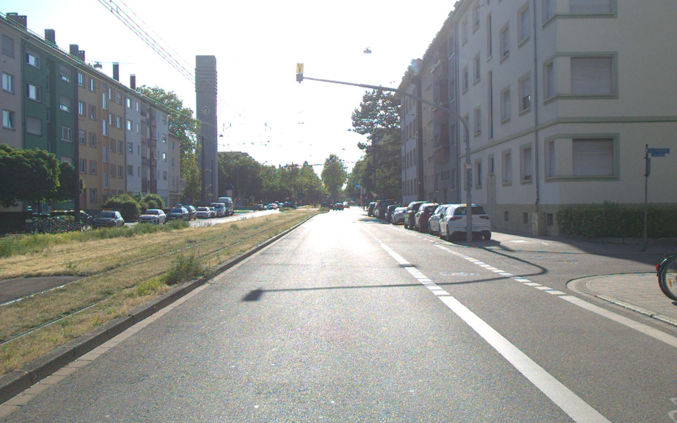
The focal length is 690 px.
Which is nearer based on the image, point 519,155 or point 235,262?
point 235,262

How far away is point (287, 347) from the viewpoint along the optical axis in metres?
7.55

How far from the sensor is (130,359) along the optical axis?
690 cm

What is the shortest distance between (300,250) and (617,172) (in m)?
13.1

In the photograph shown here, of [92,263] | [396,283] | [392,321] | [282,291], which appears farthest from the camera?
[92,263]

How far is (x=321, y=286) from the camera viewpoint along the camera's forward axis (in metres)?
12.9

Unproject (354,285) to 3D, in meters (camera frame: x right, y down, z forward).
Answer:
(0.30, 1.32, 12.95)

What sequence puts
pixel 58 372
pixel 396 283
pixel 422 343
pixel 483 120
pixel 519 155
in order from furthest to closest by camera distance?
pixel 483 120, pixel 519 155, pixel 396 283, pixel 422 343, pixel 58 372

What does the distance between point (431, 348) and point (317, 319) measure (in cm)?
235

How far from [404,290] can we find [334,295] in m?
1.35

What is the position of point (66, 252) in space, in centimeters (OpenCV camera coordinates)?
(-854, 122, 2180)

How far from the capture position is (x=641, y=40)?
2744 centimetres

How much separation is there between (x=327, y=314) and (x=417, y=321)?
1.31m

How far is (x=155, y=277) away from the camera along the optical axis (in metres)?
13.5

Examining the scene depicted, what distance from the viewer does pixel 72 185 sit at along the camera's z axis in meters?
53.0

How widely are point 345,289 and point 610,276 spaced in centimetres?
598

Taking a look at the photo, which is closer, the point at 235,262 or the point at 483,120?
the point at 235,262

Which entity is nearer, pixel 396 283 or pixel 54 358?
pixel 54 358

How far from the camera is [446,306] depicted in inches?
407

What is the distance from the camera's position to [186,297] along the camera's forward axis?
38.4ft

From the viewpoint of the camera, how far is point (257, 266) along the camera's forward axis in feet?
55.8

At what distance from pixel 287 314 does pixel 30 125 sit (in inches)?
2242

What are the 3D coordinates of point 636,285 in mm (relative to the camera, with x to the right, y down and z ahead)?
(5332, 1253, 12307)
